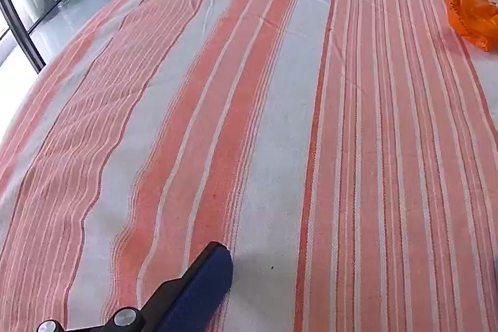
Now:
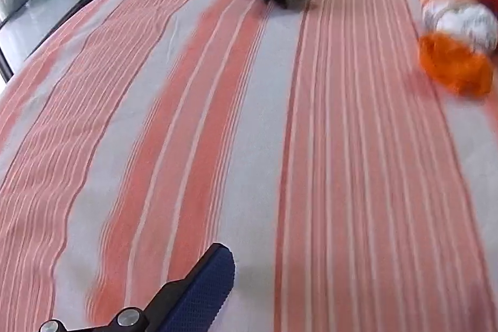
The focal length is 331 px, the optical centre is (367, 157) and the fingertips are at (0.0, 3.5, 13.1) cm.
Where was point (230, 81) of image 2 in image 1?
[264, 45]
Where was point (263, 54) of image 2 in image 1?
[296, 20]
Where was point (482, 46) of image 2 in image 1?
out of view
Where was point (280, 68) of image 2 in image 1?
[312, 33]
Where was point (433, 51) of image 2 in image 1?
[460, 8]
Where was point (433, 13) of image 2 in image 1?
out of view
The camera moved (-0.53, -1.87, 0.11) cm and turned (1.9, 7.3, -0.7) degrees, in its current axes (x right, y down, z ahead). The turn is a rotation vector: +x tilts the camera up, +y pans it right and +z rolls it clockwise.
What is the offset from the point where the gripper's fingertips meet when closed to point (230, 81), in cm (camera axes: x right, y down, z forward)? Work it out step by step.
Match in image 1: (264, 45)
Lens distortion: too large to triangulate
Estimated depth ≈ 17.8 cm
Right of the camera ≈ -8.0 cm
Down from the camera ≈ -4.4 cm
From the fingertips = (right, down, depth) − fingertips = (-8.0, -4.4, 17.8) − (0.0, 3.5, 13.1) = (-8.0, -7.9, 4.7) cm
Is that point where the fingertips would close? no
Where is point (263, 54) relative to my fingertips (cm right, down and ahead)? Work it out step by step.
Match in image 1: (296, 20)
Lens distortion: too large to triangulate
Estimated depth ≈ 19.6 cm
Right of the camera ≈ -6.6 cm
Down from the camera ≈ -6.5 cm
From the fingertips = (right, down, depth) − fingertips = (-6.6, -6.5, 19.6) − (0.0, 3.5, 13.1) = (-6.6, -10.0, 6.5) cm
Is that point where the fingertips would close? no
